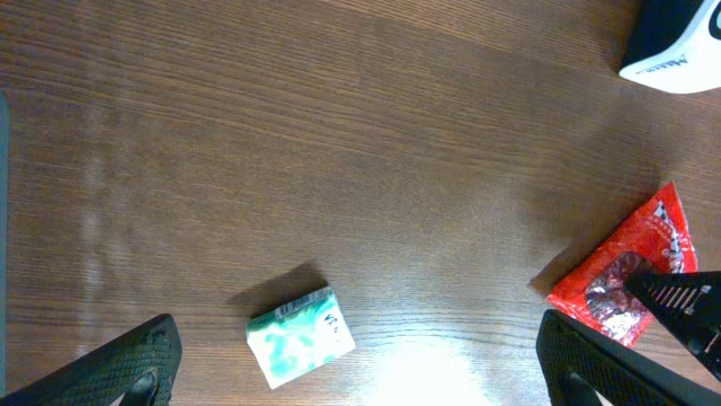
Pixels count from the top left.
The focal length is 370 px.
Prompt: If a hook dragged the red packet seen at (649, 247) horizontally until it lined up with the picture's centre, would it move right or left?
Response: left

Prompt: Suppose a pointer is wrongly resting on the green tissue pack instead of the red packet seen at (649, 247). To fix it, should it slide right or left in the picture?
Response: right

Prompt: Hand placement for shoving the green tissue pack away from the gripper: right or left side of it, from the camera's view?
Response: right

